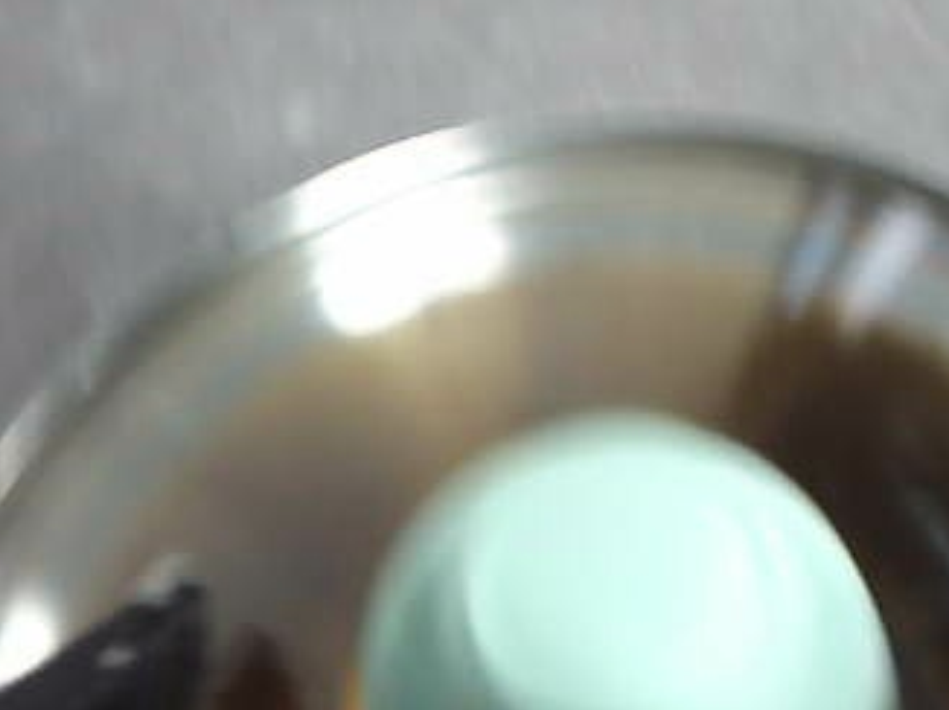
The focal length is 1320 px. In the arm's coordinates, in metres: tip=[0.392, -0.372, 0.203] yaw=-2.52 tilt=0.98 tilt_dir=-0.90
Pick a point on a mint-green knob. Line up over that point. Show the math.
Mint-green knob: at (627, 661)
Where the gripper would land: (635, 616)
Offset right in the image ≈ 0.000 m
Offset up in the image ≈ -0.011 m
Image right, in the arm's axes = (cos(yaw), sin(yaw)) = (cos(-2.52), sin(-2.52)) = (-0.813, -0.582)
Image up, in the arm's axes = (-sin(yaw), cos(yaw)) = (0.582, -0.813)
Move = offset right * image right + offset up * image up = 0.000 * (-0.813, -0.582) + (-0.011) * (0.582, -0.813) = (-0.006, 0.009) m
Goal = tip + move = (0.392, -0.372) + (-0.006, 0.009) = (0.386, -0.363) m
Length of the move = sqrt((-0.006)^2 + 0.009^2) = 0.011 m
Already lined up (within 0.02 m)? 0.011 < 0.02, so yes
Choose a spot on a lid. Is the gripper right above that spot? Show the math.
Lid: at (542, 295)
Where the gripper would land: (635, 616)
Offset right in the image ≈ -0.015 m
Offset up in the image ≈ 0.060 m
Image right, in the arm's axes = (cos(yaw), sin(yaw)) = (cos(-2.52), sin(-2.52)) = (-0.813, -0.582)
Image up, in the arm's axes = (-sin(yaw), cos(yaw)) = (0.582, -0.813)
Move = offset right * image right + offset up * image up = -0.015 * (-0.813, -0.582) + 0.060 * (0.582, -0.813) = (0.047, -0.040) m
Goal = tip + move = (0.392, -0.372) + (0.047, -0.040) = (0.439, -0.412) m
Length of the move = sqrt(0.047^2 + (-0.040)^2) = 0.062 m
Lined up (within 0.02 m)? 0.062 >= 0.02, so no
